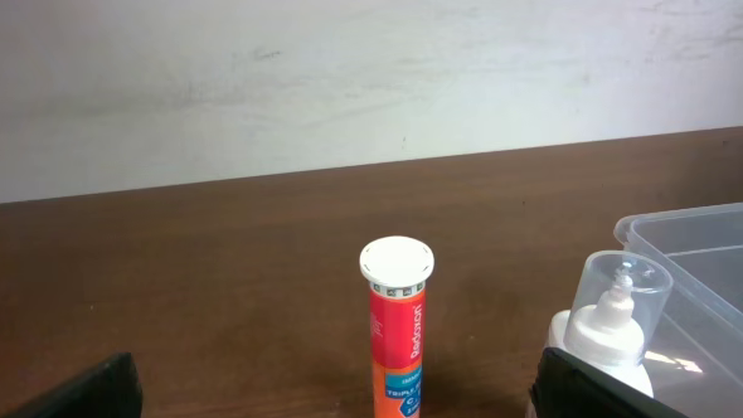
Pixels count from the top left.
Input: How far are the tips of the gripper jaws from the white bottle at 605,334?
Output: About 15.3 cm.
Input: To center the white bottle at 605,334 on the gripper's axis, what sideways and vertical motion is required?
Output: Right by 12.1 cm / down by 5.4 cm.
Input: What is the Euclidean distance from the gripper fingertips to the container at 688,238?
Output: About 28.7 cm.
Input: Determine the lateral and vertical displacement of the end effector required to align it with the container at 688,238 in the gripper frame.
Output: Right by 22.8 cm / down by 5.1 cm.
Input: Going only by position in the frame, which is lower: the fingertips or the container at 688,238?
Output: The fingertips.
